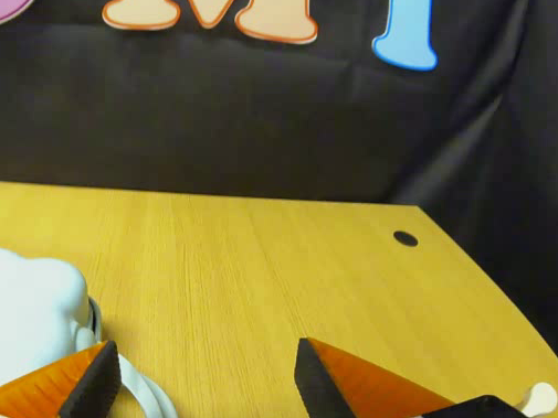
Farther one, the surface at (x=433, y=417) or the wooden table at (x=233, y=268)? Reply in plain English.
The wooden table at (x=233, y=268), I'd say.
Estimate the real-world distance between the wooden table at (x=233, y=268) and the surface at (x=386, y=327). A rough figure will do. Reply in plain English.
I get 25 cm.
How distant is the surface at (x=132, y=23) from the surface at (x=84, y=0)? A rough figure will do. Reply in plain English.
Estimated: 8 cm.
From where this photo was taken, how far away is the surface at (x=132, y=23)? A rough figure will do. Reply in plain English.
Estimated at 41 cm.
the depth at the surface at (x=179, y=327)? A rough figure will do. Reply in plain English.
About 39 cm from the camera.
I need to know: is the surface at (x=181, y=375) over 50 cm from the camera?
No.
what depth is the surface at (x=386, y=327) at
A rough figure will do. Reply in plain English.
Somewhere near 47 cm.
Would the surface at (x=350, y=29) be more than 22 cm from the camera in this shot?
Yes.
